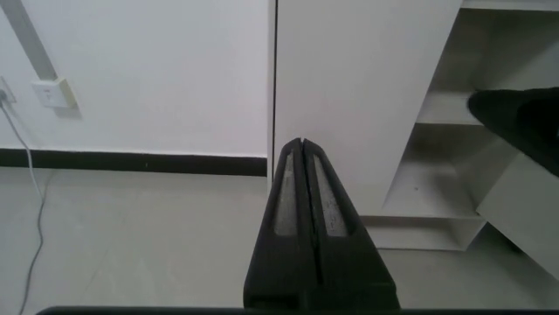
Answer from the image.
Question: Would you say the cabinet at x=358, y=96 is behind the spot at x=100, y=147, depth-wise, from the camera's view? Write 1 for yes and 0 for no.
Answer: 0

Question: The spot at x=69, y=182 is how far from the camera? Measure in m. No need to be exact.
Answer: ~0.77 metres

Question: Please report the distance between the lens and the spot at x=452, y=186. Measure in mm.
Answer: ~662 millimetres

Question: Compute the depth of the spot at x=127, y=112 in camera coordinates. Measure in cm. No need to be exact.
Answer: ~71 centimetres

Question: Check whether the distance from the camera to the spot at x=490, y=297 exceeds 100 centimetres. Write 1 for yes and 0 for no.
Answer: 0

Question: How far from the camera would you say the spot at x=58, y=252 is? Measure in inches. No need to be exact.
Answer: ~25 inches

